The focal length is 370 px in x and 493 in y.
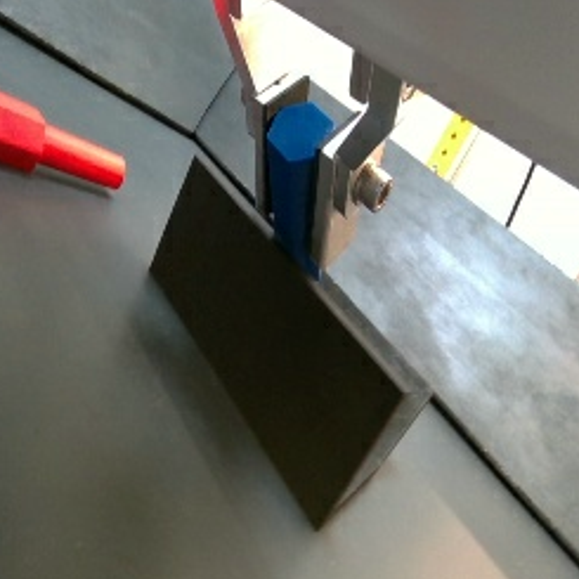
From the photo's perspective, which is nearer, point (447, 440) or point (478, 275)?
point (447, 440)

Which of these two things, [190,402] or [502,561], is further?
[502,561]

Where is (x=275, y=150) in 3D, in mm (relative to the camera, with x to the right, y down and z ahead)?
(-5, -36, 127)

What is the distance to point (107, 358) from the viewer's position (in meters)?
0.121

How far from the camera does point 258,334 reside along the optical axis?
144mm

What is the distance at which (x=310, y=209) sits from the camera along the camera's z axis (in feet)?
0.440

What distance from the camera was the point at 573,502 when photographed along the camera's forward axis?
0.288 metres

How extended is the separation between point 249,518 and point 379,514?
71 mm

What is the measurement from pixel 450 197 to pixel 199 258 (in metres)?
0.373

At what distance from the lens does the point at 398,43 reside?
0.069 metres

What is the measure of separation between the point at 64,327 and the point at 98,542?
59mm

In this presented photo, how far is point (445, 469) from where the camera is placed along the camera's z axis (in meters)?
0.242

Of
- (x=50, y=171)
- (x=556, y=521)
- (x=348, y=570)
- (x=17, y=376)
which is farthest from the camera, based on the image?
(x=556, y=521)

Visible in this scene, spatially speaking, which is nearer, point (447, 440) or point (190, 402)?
point (190, 402)

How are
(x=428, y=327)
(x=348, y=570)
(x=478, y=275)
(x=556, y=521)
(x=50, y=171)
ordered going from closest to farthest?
(x=348, y=570)
(x=50, y=171)
(x=556, y=521)
(x=428, y=327)
(x=478, y=275)

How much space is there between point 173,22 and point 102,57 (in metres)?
0.122

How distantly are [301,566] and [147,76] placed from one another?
17.52 inches

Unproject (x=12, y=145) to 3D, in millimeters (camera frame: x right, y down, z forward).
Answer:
(-122, -48, 158)

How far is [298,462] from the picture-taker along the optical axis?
0.132m

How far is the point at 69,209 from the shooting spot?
0.172m

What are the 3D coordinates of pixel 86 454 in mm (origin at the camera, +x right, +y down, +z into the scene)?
(-52, 32, 92)

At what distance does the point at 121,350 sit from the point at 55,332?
2.1 cm

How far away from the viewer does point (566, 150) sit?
0.188ft
